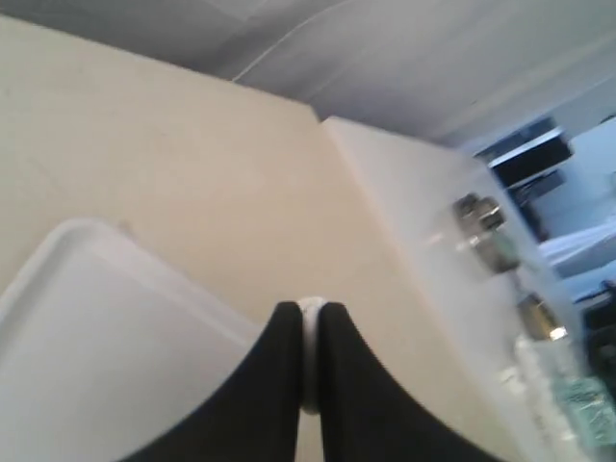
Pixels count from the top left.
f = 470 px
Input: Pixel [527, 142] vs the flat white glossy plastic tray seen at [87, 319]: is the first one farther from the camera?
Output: yes
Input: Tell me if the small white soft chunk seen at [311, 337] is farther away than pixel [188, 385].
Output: no
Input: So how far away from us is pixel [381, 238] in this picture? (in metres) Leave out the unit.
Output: 0.704
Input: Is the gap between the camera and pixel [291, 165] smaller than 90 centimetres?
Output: yes
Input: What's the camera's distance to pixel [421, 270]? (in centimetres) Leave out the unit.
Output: 73.9
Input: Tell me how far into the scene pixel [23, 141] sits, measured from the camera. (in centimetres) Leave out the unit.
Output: 30.5
